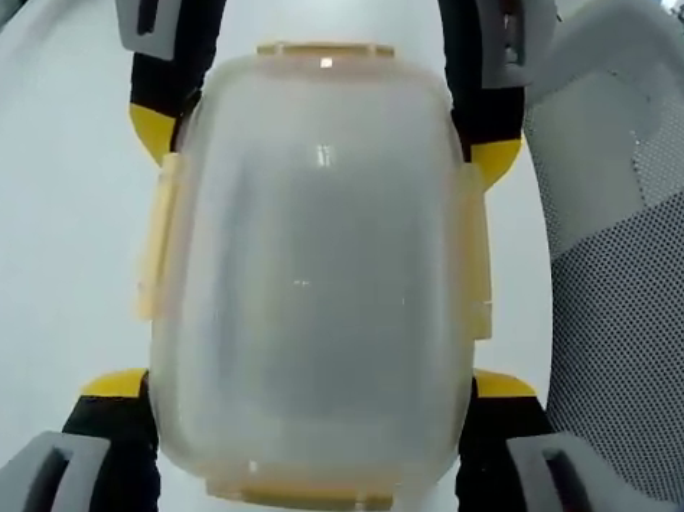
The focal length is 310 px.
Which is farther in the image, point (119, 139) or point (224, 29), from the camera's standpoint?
point (224, 29)

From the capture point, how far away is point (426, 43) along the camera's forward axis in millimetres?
209

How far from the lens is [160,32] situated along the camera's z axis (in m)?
0.065

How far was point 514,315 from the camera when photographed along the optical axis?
16.2cm

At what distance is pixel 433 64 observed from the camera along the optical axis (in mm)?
203

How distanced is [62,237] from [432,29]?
36.2 centimetres

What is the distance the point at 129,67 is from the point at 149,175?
14.4 centimetres

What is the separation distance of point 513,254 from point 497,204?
34mm

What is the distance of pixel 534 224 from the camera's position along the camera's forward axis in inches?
6.91

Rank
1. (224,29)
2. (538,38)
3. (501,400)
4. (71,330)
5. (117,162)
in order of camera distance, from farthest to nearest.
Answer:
(224,29), (117,162), (71,330), (501,400), (538,38)

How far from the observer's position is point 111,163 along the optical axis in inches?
6.83

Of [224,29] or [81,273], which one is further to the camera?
[224,29]

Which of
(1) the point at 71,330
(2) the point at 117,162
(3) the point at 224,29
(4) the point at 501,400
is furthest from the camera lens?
(3) the point at 224,29

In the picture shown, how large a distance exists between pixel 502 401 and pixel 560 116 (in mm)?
232

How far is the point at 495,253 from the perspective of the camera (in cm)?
17.0

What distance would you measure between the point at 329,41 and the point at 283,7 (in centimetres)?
7.5

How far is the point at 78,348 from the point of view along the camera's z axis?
0.477 feet

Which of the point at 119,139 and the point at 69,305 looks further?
the point at 119,139

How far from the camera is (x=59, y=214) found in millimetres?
164

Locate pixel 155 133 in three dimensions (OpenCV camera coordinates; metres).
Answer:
(-0.077, -0.050, 0.102)

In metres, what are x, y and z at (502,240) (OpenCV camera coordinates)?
(0.101, -0.008, 0.172)

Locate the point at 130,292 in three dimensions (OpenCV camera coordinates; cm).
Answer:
(-13.0, 2.5, 15.6)

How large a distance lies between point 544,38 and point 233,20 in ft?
0.888
